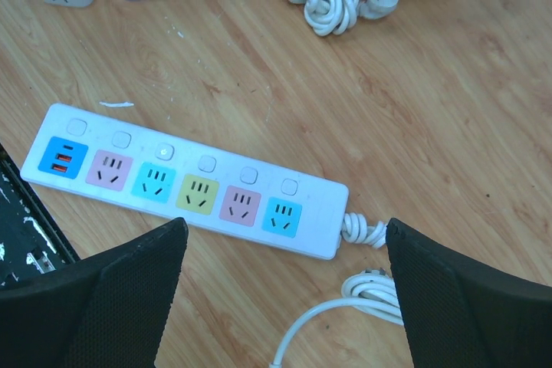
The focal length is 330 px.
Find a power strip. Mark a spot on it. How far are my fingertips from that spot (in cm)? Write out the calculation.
Where the fingertips would meet: pixel (285, 225), depth ≈ 14.9 cm
Power strip: pixel (102, 159), depth ≈ 30.5 cm
Forward = object depth - fingertip depth = 30.5 - 14.9 = 15.6 cm
Right of the fingertips ≈ -17.7 cm
Down from the fingertips ≈ -4.1 cm
Straight-line distance = √(forward² + right² + down²) = √(15.6² + (-17.7)² + (-4.1)²) = 23.9 cm
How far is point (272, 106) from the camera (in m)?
0.375
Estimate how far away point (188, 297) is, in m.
0.323
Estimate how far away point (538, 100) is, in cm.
43.9
